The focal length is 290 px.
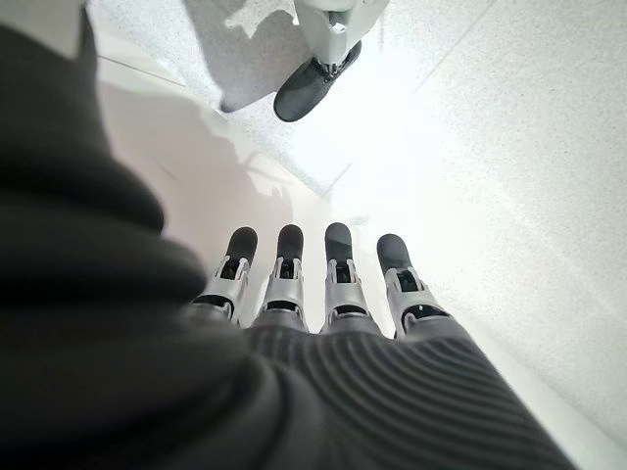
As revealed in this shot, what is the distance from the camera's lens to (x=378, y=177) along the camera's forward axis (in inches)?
21.72

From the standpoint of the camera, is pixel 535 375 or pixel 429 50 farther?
pixel 535 375

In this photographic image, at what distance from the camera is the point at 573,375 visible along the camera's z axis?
67.2 cm

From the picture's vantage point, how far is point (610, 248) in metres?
0.575

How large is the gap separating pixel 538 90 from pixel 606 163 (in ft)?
0.655

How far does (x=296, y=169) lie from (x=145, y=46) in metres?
0.339

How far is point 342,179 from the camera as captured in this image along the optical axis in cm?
55.5

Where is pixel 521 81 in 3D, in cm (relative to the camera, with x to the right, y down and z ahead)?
(39.8, -26.6, 49.0)

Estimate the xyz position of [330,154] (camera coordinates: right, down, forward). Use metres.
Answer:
(0.079, -0.156, 0.542)

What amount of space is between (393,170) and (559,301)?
18.52 inches

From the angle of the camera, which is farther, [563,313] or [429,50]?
[563,313]

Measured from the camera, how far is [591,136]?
51.2cm

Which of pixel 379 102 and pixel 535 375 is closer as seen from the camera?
pixel 379 102

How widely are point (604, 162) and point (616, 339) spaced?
422mm

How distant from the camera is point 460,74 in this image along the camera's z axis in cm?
49.2

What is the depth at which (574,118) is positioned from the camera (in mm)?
503

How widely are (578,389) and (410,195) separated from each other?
65.8cm

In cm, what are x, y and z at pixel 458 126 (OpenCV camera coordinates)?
(30.2, -19.8, 51.8)

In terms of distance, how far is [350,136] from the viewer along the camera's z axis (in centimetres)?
53.1

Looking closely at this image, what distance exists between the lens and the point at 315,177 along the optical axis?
55.6cm

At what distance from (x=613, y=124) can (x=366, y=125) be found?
44.2 cm
